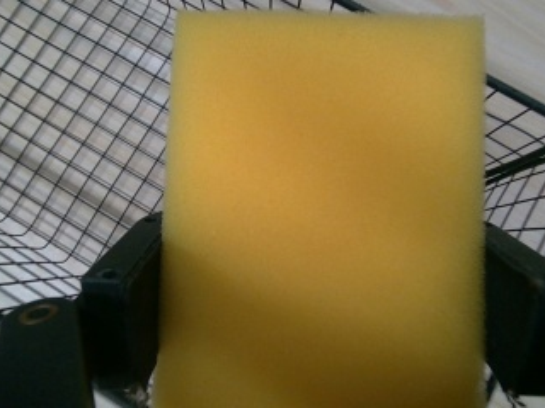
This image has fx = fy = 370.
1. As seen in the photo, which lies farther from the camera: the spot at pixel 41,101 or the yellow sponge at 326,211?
The spot at pixel 41,101.
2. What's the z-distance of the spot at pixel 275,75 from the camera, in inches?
2.9 in.
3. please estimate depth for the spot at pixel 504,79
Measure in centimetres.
19.5 cm.
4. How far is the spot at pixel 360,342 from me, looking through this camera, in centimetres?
7.4 cm.
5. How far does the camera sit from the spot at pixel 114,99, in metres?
0.198 m.
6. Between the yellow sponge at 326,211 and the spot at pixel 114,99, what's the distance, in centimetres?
16.7 cm.
